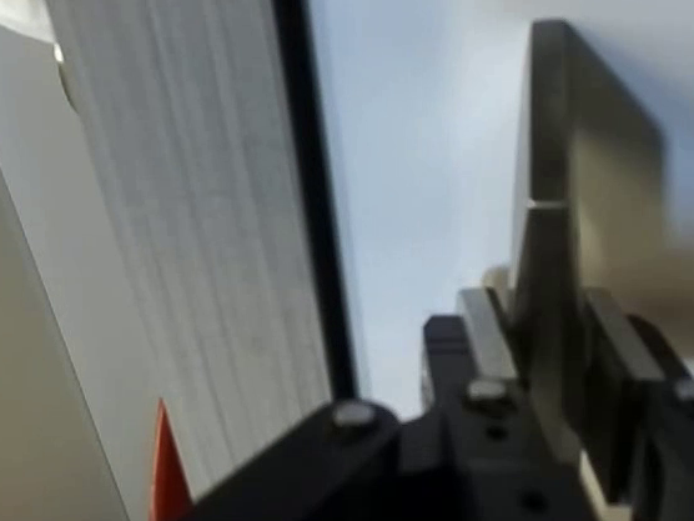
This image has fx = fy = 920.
- pixel 639,105 camera distance: 145 millimeters
- true distance pixel 295,63 to pixel 639,105: 56 millimeters
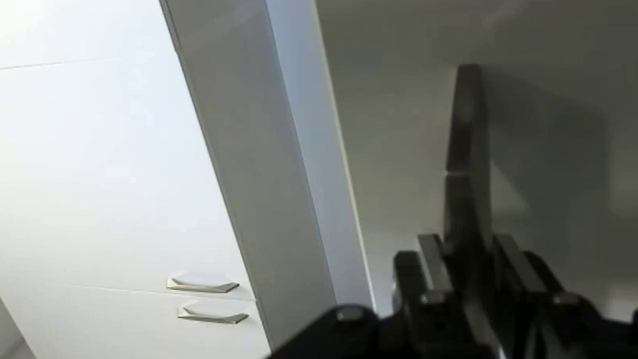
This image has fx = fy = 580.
- pixel 148,171 camera distance: 1102 millimeters
- true distance pixel 145,286 to pixel 290,99: 521 millimeters
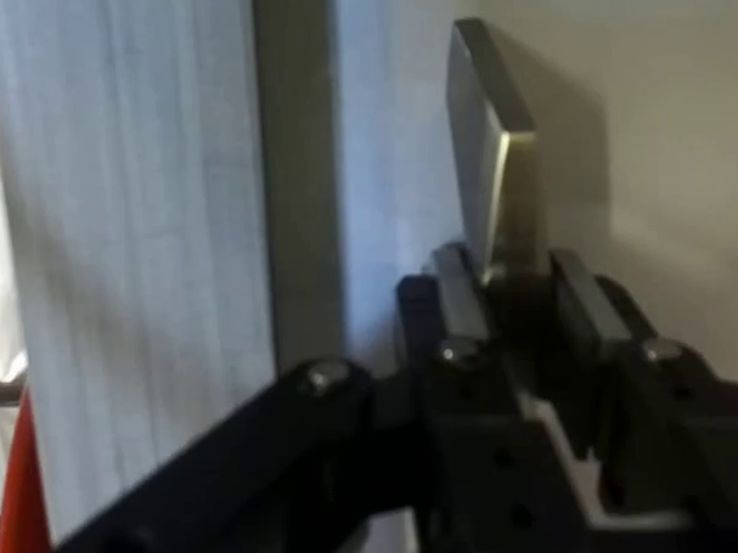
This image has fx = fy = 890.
- pixel 439,446 camera distance: 104 millimeters
- true distance pixel 516,501 to pixel 439,446: 13 millimeters
